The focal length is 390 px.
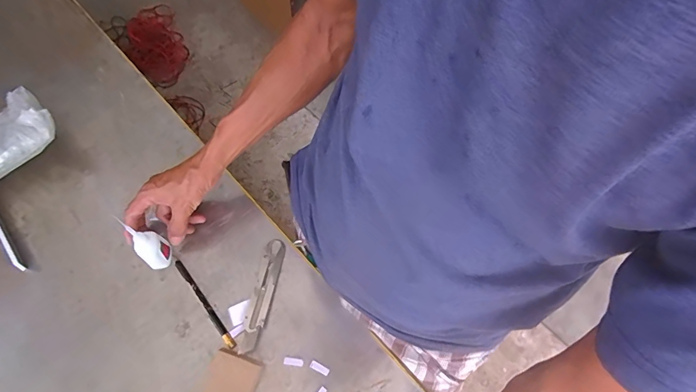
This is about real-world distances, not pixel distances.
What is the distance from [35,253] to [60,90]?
11.96 inches

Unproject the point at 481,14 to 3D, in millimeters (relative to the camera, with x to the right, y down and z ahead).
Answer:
(66, -90, 195)

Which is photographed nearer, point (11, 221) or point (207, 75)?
point (11, 221)

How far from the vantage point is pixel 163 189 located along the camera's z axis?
512 millimetres

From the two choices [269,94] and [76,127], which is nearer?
[269,94]

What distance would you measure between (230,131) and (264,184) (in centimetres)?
97.8

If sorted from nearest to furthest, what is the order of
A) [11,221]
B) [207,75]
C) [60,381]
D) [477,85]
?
[477,85]
[60,381]
[11,221]
[207,75]

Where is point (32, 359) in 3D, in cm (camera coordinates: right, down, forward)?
(-39.8, 20.6, 49.7)

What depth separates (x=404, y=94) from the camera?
10.43 inches

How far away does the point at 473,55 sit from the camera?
21.2 cm

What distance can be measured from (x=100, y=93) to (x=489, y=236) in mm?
698

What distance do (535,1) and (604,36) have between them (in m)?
0.03

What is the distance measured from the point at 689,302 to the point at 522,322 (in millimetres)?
190

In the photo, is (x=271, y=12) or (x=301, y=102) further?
(x=271, y=12)

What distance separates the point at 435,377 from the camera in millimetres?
511

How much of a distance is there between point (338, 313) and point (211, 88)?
138.7 cm

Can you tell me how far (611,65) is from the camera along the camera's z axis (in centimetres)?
16.7

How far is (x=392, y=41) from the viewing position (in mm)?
244

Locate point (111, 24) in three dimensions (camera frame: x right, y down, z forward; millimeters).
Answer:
(-1070, -772, 1780)

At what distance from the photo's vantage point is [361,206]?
1.106 feet

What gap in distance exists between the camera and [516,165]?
9.09 inches

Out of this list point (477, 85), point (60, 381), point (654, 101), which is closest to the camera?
point (654, 101)

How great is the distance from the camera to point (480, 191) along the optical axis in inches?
10.78
